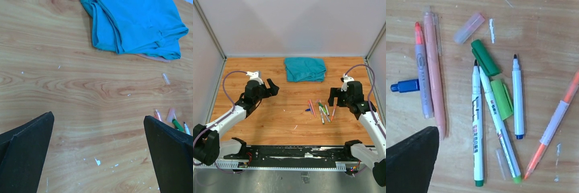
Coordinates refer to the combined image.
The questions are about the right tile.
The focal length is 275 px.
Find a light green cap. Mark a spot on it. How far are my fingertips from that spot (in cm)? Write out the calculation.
Where the fingertips would meet: at (508, 133), depth ≈ 14.9 cm
Light green cap: at (502, 98), depth ≈ 28.4 cm
Forward = object depth − fingertip depth = 28.4 − 14.9 = 13.5 cm
Right of the fingertips ≈ -1.2 cm
Down from the fingertips ≈ -1.8 cm
Total distance = √(forward² + right² + down²) = √(13.5² + (-1.2)² + (-1.8)²) = 13.7 cm
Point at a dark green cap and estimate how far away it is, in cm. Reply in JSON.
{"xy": [484, 56], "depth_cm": 28.3}
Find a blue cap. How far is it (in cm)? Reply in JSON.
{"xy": [406, 85], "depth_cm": 29.7}
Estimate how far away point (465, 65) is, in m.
0.297
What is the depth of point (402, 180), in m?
0.103
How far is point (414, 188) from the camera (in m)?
0.115
